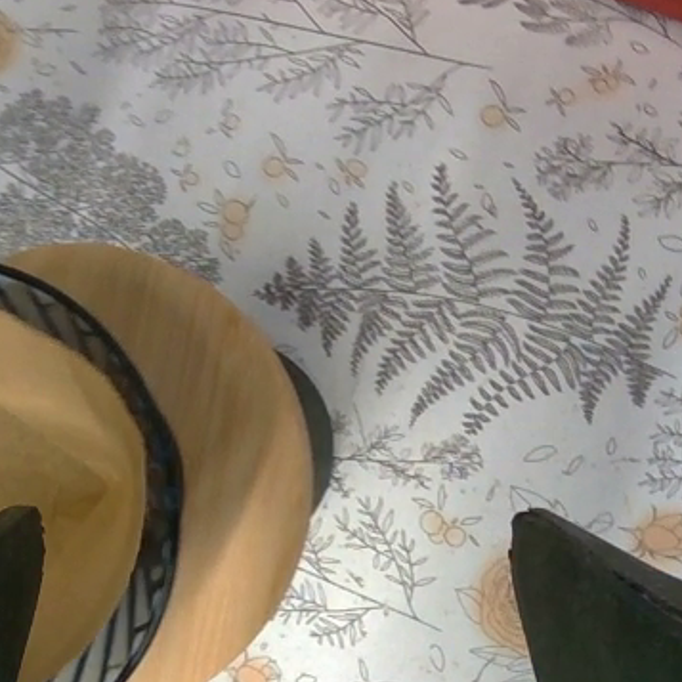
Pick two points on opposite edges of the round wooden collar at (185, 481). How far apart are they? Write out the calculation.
Actual size ≈ 10.3 cm
Edges: (137, 253), (225, 668)
Size in the image = sqrt((225 - 137)^2 + (668 - 253)^2) = 424 px
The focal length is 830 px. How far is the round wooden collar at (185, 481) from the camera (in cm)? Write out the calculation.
Depth = focal length * actual size / size in the image = 830 * 10.3 / 424 = 20.2 cm
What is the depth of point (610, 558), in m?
0.113
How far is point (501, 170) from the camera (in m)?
0.318
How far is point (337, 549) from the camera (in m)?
0.338
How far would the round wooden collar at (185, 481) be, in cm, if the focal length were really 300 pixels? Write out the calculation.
Depth = focal length * actual size / size in the image = 300 * 10.3 / 424 = 7.3 cm
